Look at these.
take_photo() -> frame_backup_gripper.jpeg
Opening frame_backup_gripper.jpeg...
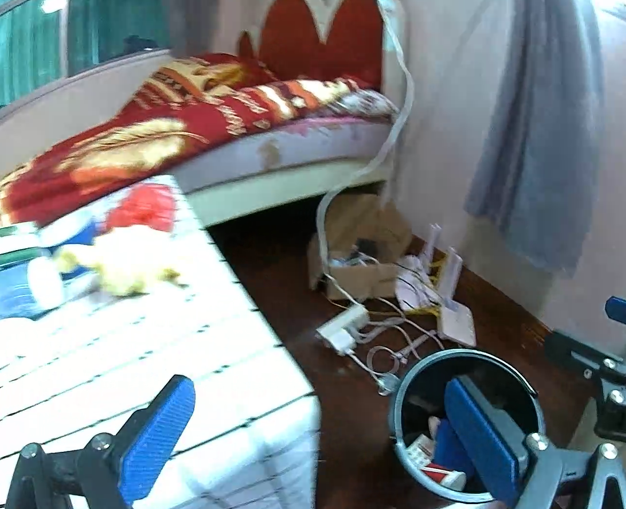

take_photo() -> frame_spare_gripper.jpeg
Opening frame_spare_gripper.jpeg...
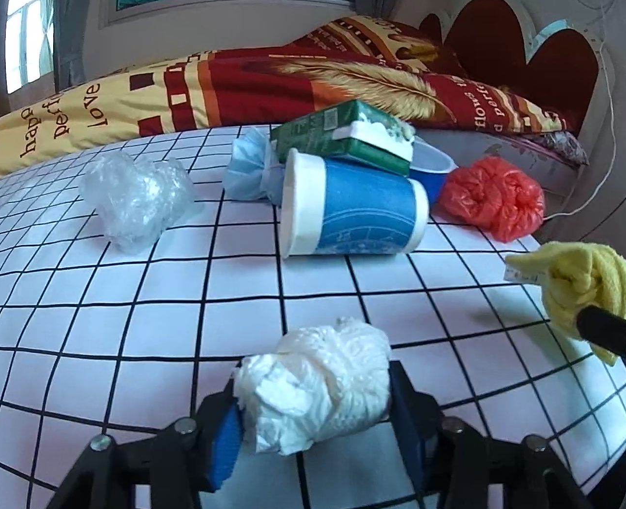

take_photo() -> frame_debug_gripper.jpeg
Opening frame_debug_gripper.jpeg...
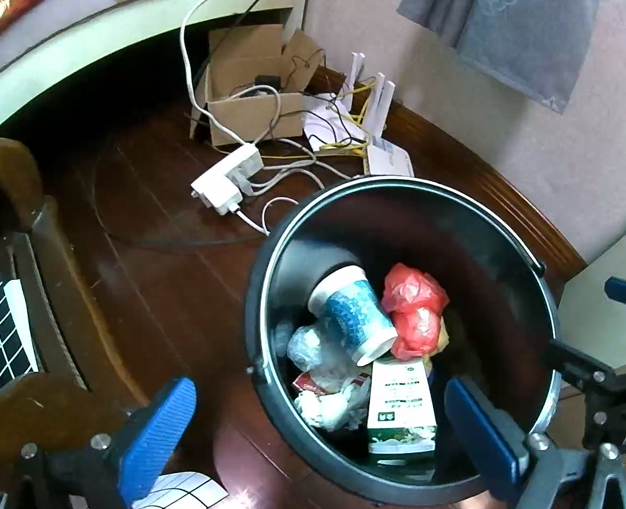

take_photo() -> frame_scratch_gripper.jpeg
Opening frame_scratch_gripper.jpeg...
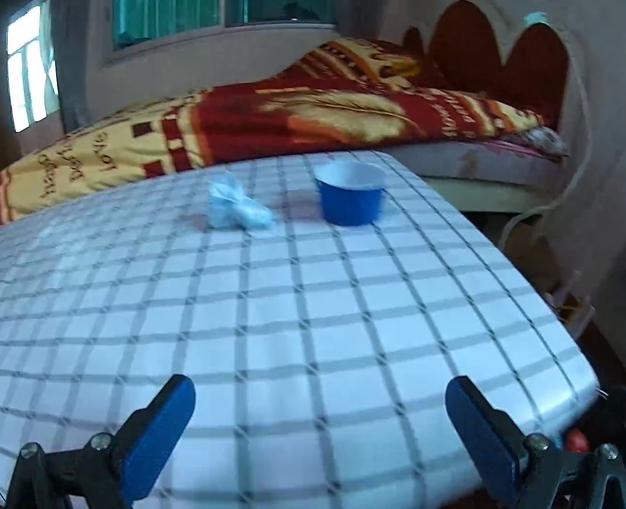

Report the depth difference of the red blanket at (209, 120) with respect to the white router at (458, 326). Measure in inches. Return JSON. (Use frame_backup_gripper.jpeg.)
{"estimate_in": -4.8}
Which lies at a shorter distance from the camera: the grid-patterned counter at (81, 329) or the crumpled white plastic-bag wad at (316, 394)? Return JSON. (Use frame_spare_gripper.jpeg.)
{"estimate": "crumpled white plastic-bag wad"}
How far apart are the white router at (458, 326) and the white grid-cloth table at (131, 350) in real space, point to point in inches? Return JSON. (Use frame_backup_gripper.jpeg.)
{"estimate_in": 29.3}
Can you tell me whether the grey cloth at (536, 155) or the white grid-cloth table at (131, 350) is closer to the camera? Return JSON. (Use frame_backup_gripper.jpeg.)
{"estimate": "white grid-cloth table"}
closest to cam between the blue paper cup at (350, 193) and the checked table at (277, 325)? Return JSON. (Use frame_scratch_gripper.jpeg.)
{"estimate": "checked table"}
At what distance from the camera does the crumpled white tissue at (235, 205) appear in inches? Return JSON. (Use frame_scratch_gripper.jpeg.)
{"estimate_in": 11.6}
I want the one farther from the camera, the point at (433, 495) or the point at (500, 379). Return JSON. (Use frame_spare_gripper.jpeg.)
{"estimate": "point at (500, 379)"}
